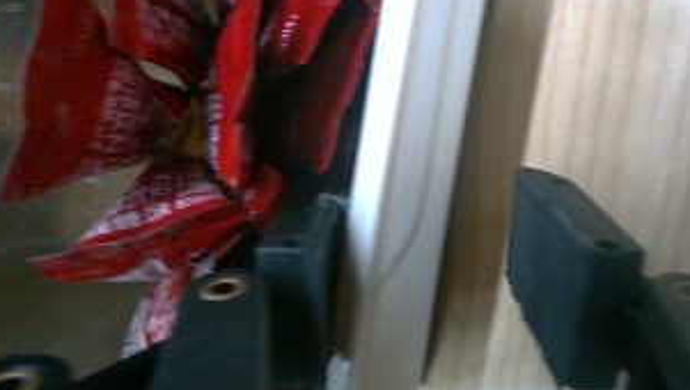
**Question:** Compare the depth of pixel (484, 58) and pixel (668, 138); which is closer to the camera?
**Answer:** Going with pixel (668, 138).

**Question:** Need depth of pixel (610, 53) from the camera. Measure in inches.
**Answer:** Close to 4.4 inches.

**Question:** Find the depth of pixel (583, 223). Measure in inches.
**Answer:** I'd say 2.9 inches.

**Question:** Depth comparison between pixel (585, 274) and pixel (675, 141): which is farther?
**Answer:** Pixel (675, 141) lies farther out.

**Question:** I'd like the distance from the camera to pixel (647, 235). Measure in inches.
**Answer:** 4.1 inches from the camera.

